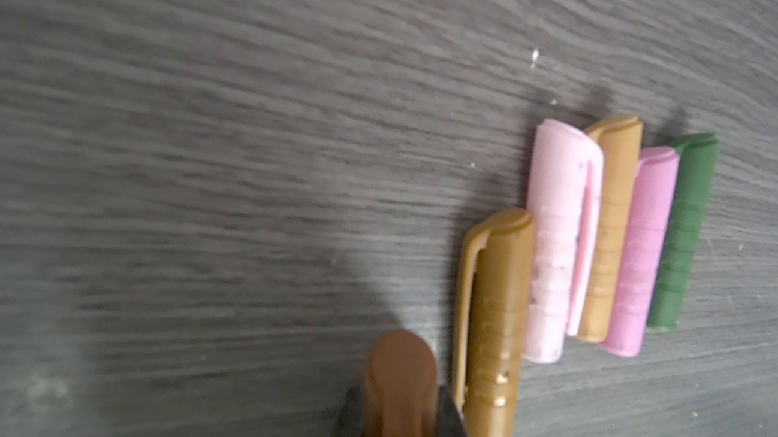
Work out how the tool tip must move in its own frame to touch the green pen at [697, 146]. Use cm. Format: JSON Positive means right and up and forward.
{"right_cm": 9, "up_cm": 4, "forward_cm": 5}
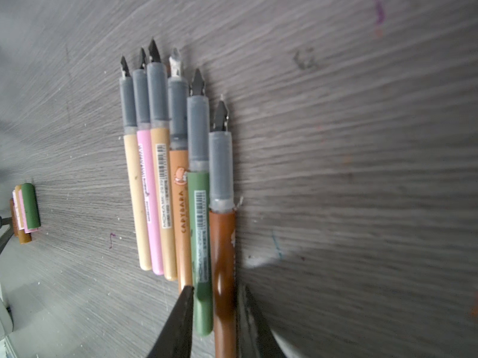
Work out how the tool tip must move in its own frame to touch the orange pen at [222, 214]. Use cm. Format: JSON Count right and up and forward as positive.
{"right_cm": 0, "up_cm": 4, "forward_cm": 1}
